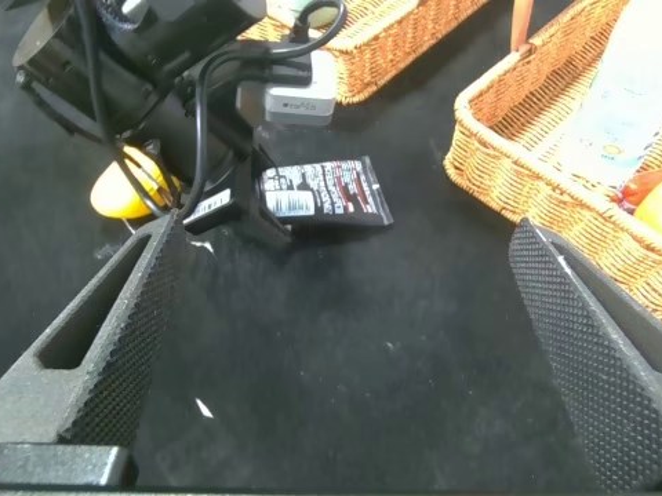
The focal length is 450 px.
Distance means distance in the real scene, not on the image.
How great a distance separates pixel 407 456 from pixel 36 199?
39.9 cm

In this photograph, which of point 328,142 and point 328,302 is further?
point 328,142

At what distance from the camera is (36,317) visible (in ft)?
1.157

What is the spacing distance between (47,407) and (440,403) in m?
0.266

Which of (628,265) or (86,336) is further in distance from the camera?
(628,265)

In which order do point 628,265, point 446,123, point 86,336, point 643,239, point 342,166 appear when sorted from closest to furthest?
point 86,336, point 643,239, point 628,265, point 342,166, point 446,123

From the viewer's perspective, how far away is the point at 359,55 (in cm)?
40.5

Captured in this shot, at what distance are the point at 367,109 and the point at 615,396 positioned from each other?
393 millimetres

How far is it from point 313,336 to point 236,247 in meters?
0.104

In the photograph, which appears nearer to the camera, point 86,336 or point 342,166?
point 86,336

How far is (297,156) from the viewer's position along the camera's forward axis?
0.419 m

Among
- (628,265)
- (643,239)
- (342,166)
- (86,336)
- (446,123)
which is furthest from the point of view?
(446,123)

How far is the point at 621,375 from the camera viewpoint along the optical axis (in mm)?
82

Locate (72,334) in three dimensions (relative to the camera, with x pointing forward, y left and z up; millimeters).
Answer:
(86, 51, -17)

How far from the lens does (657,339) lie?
87mm

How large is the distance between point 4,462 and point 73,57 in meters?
0.224

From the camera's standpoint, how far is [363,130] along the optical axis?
427 mm

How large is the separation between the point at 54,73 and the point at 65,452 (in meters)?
0.229

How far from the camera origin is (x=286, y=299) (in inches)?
13.59

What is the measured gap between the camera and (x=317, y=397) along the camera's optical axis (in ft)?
1.003

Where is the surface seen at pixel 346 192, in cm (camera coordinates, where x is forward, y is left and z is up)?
(37.4, -1.3, 4.6)

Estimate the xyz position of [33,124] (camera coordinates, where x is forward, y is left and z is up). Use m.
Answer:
(0.472, 0.323, 0.134)

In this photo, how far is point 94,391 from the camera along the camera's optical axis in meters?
0.077
